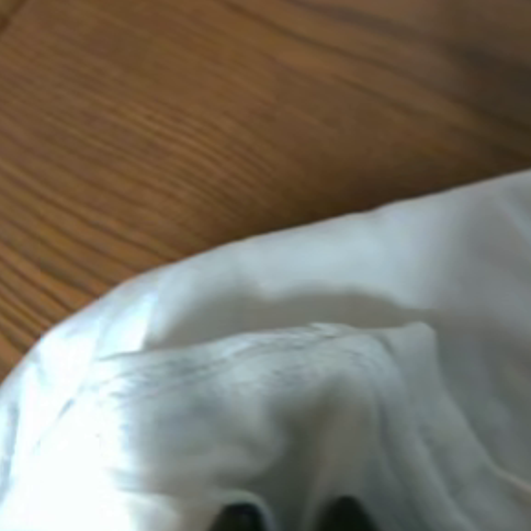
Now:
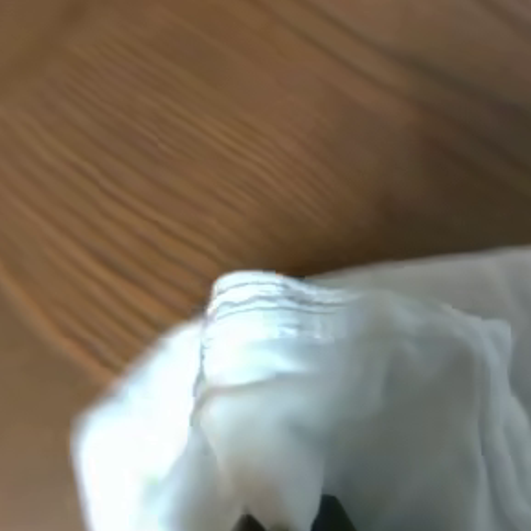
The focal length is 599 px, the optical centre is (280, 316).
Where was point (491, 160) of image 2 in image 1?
[440, 106]
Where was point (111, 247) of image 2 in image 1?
[52, 254]
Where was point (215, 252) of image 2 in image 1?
[155, 245]
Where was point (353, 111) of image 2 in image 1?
[287, 76]
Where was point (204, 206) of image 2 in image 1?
[141, 199]
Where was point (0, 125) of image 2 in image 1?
out of view
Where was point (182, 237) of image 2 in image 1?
[121, 235]
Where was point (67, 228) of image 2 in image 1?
[8, 241]
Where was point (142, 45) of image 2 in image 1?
[68, 44]
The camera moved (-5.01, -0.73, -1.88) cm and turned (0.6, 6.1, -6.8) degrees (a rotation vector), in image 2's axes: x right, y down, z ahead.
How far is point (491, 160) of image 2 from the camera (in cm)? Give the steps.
In image 1: (440, 106)
Lens distortion: small
With the camera's turn undone = (440, 106) rotated by (-0.6, -6.1, 6.8) degrees = (396, 134)
Disparity in x = 396 - 491 = -95 px
Pixels from centre = 396 - 280 = 116 px
Depth = (focal length * move right - pixels from centre * move ahead) / disparity = (599 * (-5.01) - 116 * (-1.88)) / (-95) = (-3000.99 - (-218.08)) / (-95) = -2782.91 / (-95) = 29.3 cm
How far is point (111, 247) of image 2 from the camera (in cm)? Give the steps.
In image 1: (52, 254)
Lens distortion: small
With the camera's turn undone = (52, 254) rotated by (-0.6, -6.1, 6.8) degrees = (-15, 226)
Disparity in x = -15 - 111 = -126 px
Pixels from centre = -15 - 280 = -295 px
Depth = (focal length * move right - pixels from centre * move ahead) / disparity = (599 * (-5.01) - (-295) * (-1.88)) / (-126) = (-3000.99 - 554.6) / (-126) = -3555.59 / (-126) = 28.2 cm
